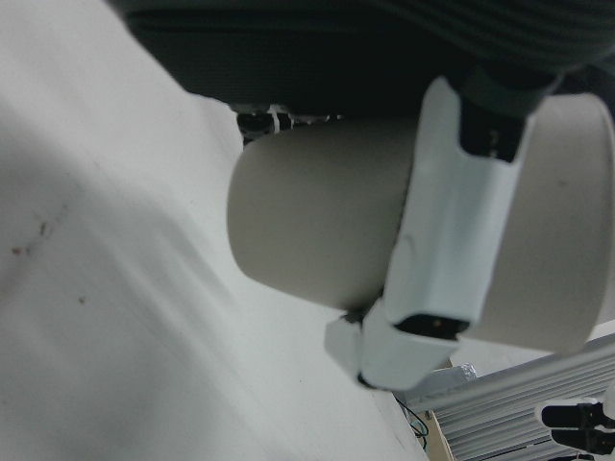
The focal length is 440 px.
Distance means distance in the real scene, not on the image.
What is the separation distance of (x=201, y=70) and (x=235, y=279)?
279 millimetres

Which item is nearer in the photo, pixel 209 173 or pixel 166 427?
pixel 166 427

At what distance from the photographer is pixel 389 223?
0.105 metres

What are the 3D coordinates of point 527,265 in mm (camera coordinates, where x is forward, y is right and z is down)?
(95, 47, 8)

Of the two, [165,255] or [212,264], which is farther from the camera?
[212,264]

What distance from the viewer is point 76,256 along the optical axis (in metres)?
0.194

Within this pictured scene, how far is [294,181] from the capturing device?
0.378 feet

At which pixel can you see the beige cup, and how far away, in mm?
(317, 221), 111 mm

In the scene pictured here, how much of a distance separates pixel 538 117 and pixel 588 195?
20mm

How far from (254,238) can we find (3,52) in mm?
165

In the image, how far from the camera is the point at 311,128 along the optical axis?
12.4cm

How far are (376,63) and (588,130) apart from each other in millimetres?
49

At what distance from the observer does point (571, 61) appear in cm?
6.0

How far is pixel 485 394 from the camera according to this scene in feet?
6.160

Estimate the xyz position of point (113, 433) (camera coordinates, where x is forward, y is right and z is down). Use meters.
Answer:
(0.176, -0.078, 0.082)

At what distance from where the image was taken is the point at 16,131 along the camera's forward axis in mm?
188

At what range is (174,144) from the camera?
1.119 feet
